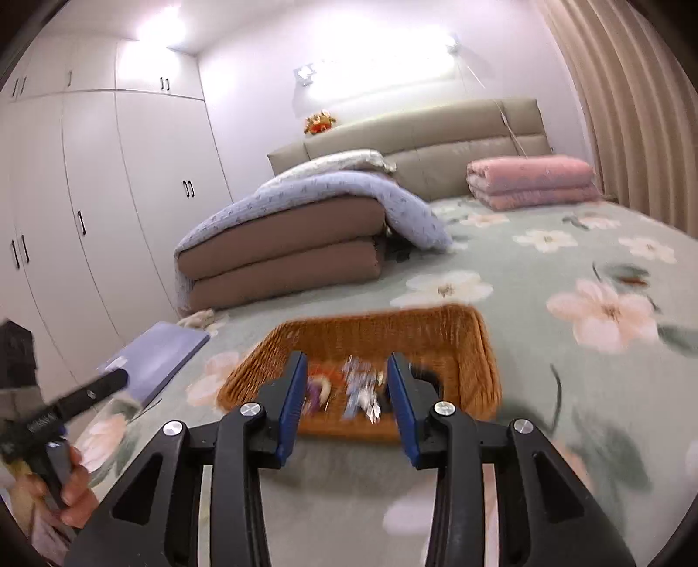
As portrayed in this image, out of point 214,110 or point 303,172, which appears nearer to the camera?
point 303,172

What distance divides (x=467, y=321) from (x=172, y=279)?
5.311 ft

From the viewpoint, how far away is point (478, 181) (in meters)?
1.128

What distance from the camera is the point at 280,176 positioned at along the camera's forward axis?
1258 mm

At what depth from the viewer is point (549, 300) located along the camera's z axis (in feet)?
1.150

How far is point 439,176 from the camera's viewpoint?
146.2cm

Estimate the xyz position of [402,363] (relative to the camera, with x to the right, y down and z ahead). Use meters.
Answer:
(0.023, 0.031, 0.110)

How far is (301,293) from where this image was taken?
2.303ft

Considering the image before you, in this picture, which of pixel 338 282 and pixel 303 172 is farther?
pixel 303 172

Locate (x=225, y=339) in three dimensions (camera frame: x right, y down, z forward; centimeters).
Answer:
(-28.1, 11.3, 56.1)

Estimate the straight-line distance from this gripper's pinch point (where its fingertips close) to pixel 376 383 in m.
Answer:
0.176

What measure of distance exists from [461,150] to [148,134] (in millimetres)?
2024

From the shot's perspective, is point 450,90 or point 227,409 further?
point 450,90

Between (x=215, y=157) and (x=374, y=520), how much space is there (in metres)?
2.419

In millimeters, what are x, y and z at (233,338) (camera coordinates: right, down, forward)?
(-258, 108, 558)

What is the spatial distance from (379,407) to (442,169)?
156.1cm

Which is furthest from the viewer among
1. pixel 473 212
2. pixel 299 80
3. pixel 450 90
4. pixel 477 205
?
pixel 299 80

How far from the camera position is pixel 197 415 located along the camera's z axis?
33.2 centimetres

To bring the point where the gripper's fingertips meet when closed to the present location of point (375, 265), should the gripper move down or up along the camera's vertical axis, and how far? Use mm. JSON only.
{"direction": "up", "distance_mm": 96}

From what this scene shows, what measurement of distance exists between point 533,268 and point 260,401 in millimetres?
575

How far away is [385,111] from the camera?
60.70 inches

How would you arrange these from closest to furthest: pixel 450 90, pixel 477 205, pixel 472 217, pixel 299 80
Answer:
1. pixel 472 217
2. pixel 477 205
3. pixel 450 90
4. pixel 299 80

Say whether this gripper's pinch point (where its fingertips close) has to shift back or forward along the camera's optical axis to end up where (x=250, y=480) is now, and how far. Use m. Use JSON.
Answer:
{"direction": "back", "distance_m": 0.078}

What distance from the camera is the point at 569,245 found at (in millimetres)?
508

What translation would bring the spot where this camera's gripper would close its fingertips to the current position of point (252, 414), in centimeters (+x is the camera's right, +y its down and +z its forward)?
(-3.1, 0.2, -5.6)

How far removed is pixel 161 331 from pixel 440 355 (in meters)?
0.641

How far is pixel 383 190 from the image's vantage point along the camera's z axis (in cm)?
61.0
